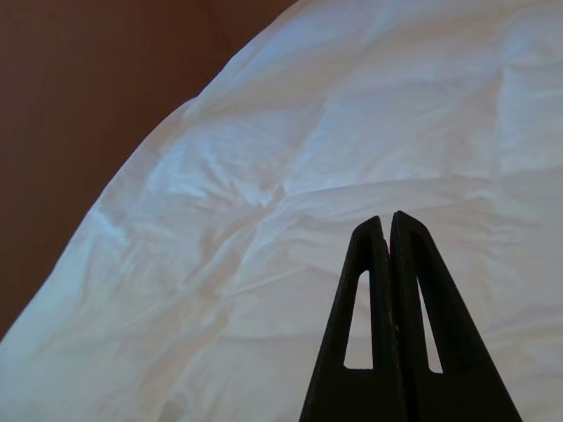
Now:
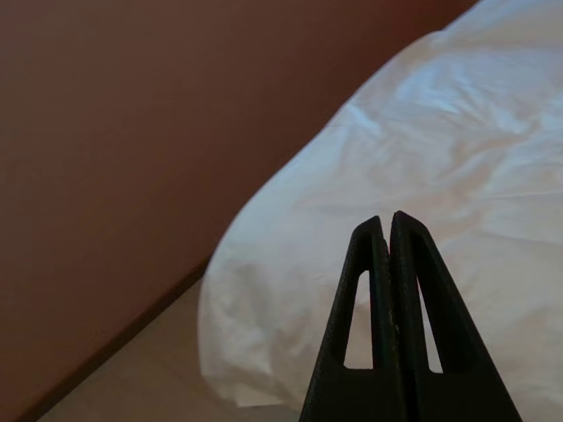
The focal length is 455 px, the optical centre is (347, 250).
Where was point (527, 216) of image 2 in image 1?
[267, 308]
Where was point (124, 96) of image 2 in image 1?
out of view
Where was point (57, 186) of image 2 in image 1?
out of view
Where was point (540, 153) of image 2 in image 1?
[282, 227]
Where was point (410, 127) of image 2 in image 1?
[158, 225]
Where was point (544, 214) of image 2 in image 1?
[282, 302]
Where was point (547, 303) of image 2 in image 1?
[284, 412]
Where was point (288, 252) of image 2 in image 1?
[32, 416]
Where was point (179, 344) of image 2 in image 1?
out of view
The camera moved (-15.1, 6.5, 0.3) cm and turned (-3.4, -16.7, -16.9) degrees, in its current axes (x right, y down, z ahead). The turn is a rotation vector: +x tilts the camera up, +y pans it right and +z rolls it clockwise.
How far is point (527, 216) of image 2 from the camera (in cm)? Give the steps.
In image 1: (267, 308)
Lens distortion: small
Corrected for the turn = (267, 308) rotated by (3.4, 16.7, 16.9) degrees = (390, 274)
Shift in x = 390 - 527 = -137 px
Pixels from centre = 390 - 347 = 43 px
Depth = (focal length · move right - pixels from centre · move ahead) / shift = (455 · (-15.1) - 43 · 0.3) / (-137) = (-6870.5 - 12.9) / (-137) = -6883.4 / (-137) = 50.2 cm
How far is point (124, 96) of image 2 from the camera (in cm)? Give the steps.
In image 1: out of view, so can't triangulate
Depth by eye ≈ 126.1 cm
